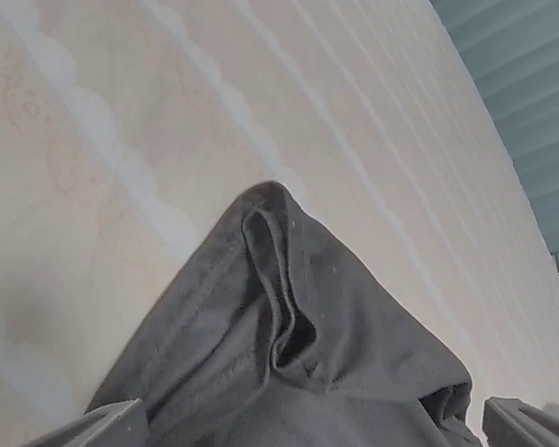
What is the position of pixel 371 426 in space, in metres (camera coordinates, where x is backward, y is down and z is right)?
(-0.177, 0.109, 0.048)

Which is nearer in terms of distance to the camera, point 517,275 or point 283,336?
point 283,336

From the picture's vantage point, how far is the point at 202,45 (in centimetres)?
19.1

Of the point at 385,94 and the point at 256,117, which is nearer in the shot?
the point at 256,117

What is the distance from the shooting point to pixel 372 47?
1.249ft

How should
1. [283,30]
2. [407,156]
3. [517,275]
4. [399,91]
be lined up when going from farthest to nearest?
[517,275], [399,91], [407,156], [283,30]

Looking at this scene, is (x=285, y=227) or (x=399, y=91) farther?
(x=399, y=91)

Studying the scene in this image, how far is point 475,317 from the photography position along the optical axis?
0.354 metres

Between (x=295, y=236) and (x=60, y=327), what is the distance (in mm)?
105

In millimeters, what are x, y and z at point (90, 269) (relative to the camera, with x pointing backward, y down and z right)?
(-120, 16, -65)

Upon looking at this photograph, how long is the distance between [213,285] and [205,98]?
95mm

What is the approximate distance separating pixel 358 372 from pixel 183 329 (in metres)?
0.096

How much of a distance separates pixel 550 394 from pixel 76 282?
0.812m

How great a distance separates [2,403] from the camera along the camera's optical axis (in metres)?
0.087

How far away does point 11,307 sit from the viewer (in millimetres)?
98

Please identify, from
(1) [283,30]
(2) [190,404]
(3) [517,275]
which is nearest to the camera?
(2) [190,404]

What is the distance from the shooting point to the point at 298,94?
0.791ft

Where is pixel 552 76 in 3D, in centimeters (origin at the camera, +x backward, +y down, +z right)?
(-107.1, -54.2, 98.4)

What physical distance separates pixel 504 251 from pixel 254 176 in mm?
536

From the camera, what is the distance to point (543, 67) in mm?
1072

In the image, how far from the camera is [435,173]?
1.283 ft

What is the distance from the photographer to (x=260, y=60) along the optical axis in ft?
0.732

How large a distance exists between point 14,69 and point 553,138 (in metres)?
1.601
